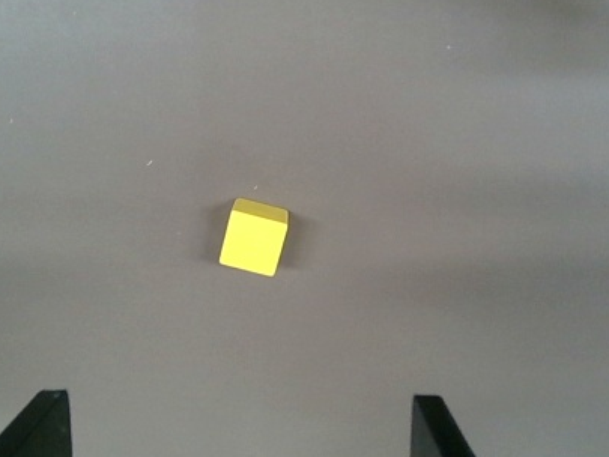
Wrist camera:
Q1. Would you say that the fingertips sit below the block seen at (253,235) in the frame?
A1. Yes.

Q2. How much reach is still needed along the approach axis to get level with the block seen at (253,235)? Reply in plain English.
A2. The remaining forward travel before the fingers are even with the block seen at (253,235) is 33.7 cm.

